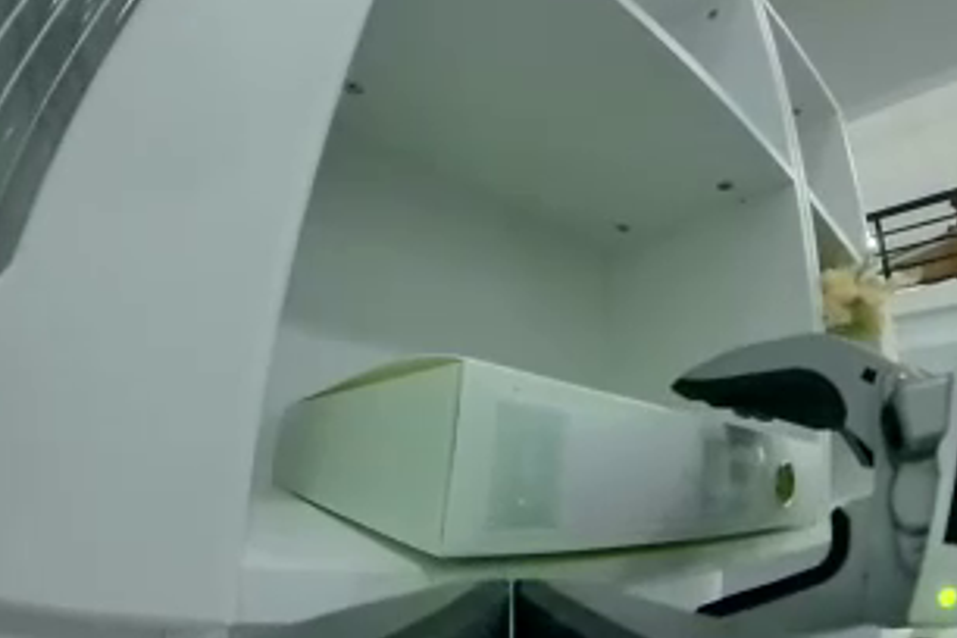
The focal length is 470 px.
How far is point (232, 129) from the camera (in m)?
0.099
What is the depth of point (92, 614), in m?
0.069
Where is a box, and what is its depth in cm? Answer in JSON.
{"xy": [501, 458], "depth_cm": 13.8}
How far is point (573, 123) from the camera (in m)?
0.359
